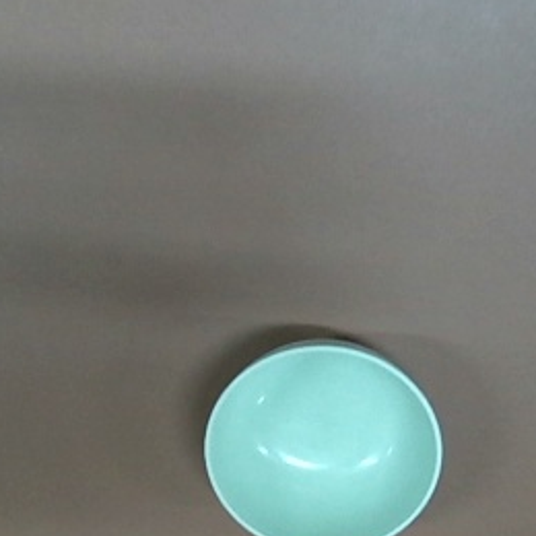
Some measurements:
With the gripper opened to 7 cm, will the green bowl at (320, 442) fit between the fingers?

No.

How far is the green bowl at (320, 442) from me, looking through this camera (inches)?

19.9 in.

